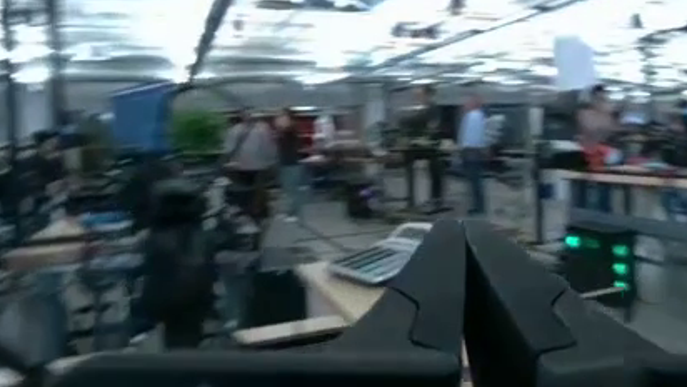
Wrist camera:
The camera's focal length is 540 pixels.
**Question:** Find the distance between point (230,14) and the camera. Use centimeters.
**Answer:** It's 435.2cm away.

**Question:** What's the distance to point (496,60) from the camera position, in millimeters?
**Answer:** Point (496,60) sits about 4178mm away.

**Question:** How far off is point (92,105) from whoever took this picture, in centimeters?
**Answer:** Its depth is about 418.6cm.

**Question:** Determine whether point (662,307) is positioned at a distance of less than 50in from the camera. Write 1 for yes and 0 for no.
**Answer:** 0

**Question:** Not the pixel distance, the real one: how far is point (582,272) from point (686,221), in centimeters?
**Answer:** About 55.6cm.

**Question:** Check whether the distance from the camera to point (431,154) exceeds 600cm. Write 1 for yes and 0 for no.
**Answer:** 0

